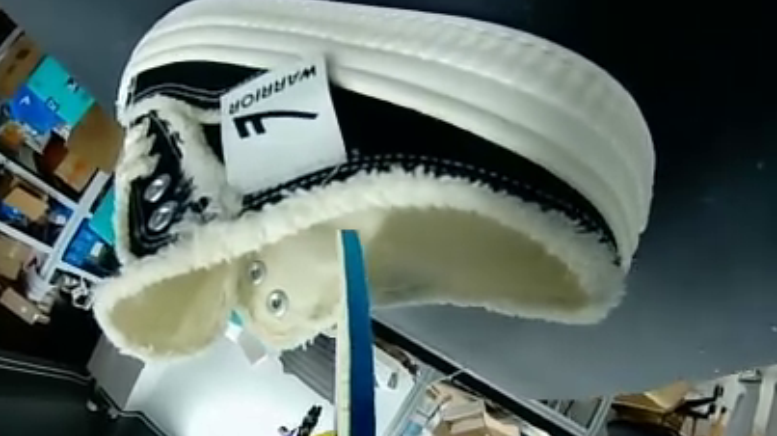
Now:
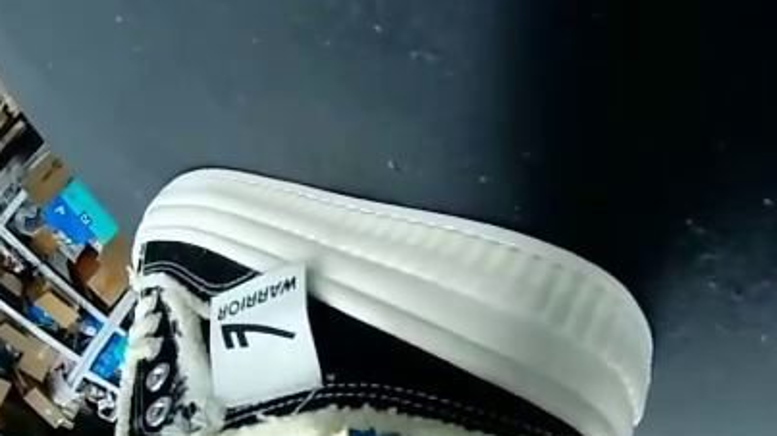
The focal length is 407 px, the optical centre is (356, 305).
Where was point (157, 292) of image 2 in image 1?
[149, 117]
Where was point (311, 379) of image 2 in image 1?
[335, 155]
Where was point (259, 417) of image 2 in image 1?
[282, 194]
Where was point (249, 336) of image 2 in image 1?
[266, 123]
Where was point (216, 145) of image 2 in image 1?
out of view
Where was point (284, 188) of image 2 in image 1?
[291, 0]
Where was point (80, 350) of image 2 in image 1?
[51, 240]
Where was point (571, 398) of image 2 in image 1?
[588, 174]
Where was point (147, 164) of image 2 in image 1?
[135, 10]
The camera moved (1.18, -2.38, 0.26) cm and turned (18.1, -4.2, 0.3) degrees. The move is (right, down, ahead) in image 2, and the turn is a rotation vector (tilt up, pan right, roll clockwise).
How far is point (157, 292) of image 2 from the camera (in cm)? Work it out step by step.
Same point in image 1: (149, 117)
Lens distortion: too large to triangulate
Estimated depth ≈ 16.7 cm
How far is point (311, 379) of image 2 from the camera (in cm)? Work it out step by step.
Same point in image 1: (335, 155)
Lens distortion: too large to triangulate
Estimated depth ≈ 9.6 cm
